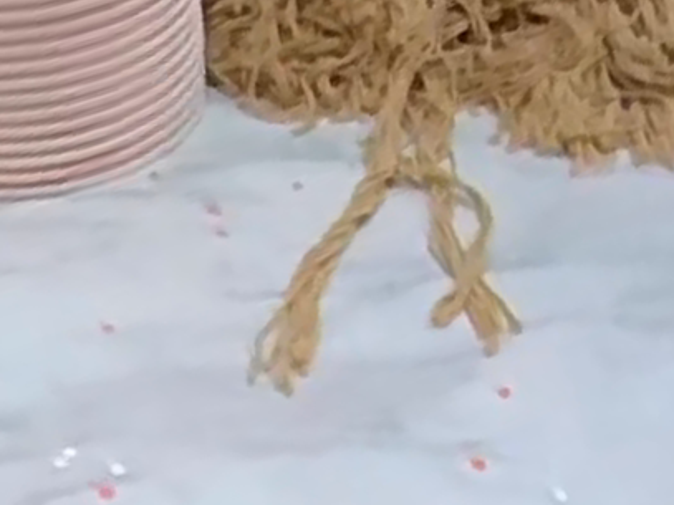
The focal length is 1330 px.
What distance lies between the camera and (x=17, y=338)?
0.50 m

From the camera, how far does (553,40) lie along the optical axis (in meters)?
0.64

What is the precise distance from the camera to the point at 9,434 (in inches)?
18.29

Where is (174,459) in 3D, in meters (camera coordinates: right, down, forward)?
(-0.055, 0.071, 0.456)

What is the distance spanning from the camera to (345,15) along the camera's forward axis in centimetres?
63.0

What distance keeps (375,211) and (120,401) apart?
14.8 cm

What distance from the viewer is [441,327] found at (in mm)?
518

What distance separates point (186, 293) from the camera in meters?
0.53

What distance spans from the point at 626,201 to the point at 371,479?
20.0 cm

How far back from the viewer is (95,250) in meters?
0.55

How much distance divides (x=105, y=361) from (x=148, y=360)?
1.6 cm

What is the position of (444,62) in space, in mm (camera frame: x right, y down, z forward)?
(52, -91, 636)

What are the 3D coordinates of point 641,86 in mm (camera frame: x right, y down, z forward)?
(146, -79, 634)

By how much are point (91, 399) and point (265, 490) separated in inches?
3.00

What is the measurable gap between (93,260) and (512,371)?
6.88 inches

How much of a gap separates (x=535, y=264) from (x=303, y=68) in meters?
0.16

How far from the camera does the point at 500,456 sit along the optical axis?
0.46 meters

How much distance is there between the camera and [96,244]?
54.8 cm
